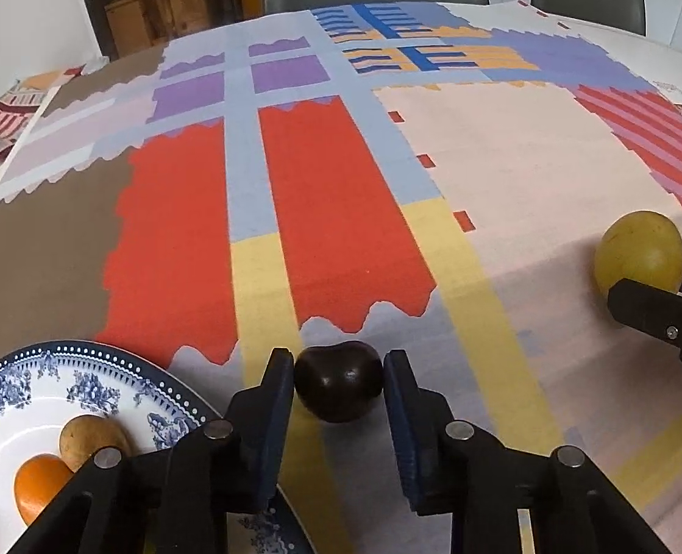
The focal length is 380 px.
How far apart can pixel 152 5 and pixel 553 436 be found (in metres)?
1.29

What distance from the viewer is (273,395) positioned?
9.7 centimetres

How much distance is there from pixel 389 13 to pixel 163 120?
319mm

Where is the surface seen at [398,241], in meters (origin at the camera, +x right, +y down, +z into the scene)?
(0.027, -0.016, 0.174)

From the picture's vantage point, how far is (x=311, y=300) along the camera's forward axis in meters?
0.16

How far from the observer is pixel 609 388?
4.98 inches

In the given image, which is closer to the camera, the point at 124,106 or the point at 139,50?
the point at 124,106

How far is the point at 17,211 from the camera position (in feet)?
0.68

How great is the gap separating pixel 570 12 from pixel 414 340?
0.89 metres

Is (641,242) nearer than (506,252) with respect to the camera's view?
Yes

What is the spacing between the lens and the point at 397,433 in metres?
0.10

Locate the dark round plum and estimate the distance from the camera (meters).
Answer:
(338, 380), 0.114 meters

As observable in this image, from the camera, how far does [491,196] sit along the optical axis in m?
0.19

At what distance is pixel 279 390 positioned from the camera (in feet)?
0.33

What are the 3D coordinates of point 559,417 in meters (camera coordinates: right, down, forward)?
(0.086, 0.056, 0.123)

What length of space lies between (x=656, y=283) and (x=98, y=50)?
1.24 metres

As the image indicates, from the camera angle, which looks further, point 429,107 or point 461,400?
point 429,107

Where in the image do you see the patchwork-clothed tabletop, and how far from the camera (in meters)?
(495, 169), 0.203 meters

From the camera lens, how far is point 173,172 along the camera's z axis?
0.21m
